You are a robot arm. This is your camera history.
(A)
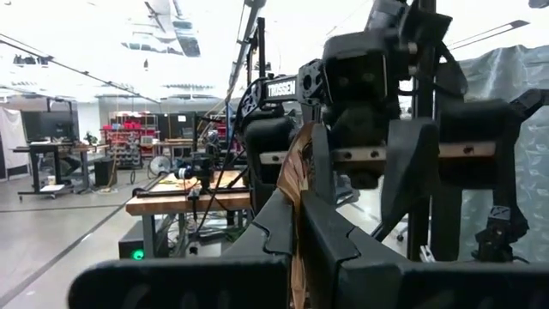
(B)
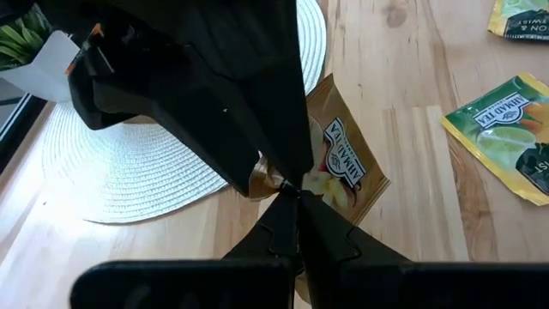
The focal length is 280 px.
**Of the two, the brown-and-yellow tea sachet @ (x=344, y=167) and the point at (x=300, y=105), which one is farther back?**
the brown-and-yellow tea sachet @ (x=344, y=167)

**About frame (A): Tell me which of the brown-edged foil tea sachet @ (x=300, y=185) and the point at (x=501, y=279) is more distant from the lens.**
the brown-edged foil tea sachet @ (x=300, y=185)

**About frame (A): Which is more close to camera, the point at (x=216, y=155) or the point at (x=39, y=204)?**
the point at (x=216, y=155)

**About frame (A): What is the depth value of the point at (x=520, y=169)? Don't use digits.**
one hundred ninety-seven centimetres

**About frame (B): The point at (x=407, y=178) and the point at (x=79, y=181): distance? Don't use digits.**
thirty-two centimetres

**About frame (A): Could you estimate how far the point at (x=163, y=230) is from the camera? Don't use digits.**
one hundred ninety-two centimetres

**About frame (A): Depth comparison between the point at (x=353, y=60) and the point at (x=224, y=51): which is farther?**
the point at (x=224, y=51)

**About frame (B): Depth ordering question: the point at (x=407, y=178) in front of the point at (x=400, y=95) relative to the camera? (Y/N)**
Y

